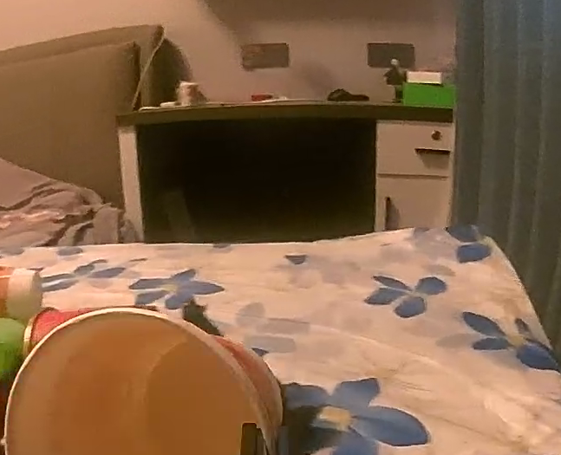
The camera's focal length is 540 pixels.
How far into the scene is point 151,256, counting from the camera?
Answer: About 26.0 inches from the camera.
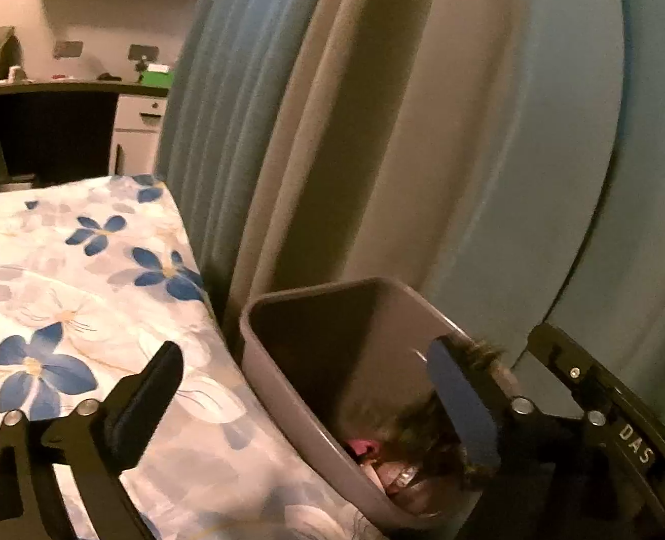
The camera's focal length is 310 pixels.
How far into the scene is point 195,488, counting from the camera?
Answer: About 5.5 inches from the camera.
